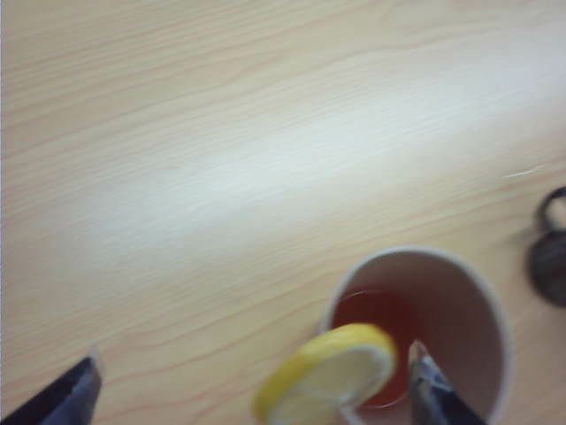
- I'd like to know the vertical offset, gripper frame, from my fingers' line to the lemon slice. (Unit: mm)
- 29 mm down
- fingertips—the paper cup distance, in mm?
- About 111 mm
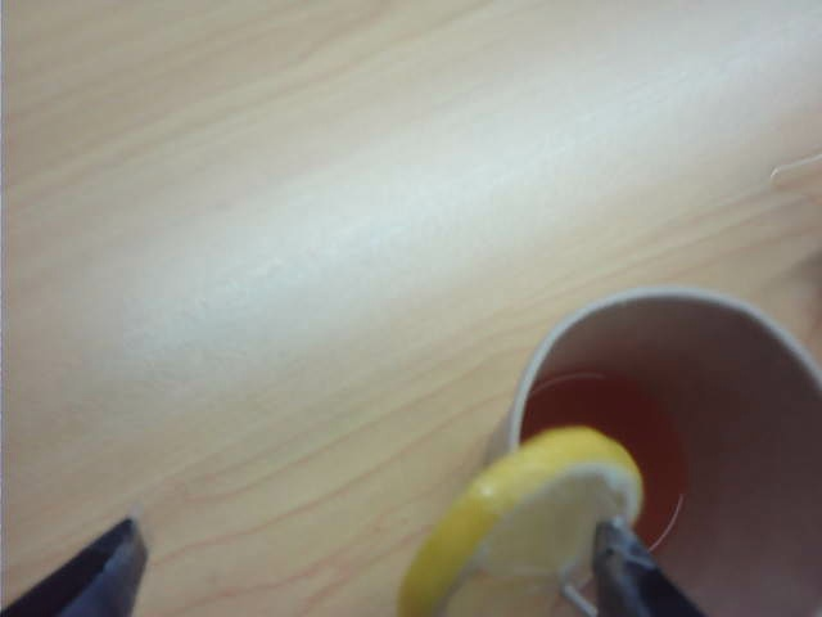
- I'd like to know the vertical offset, gripper frame, from my fingers' line to the lemon slice at [533, 521]. (Unit: mm)
- 1 mm up
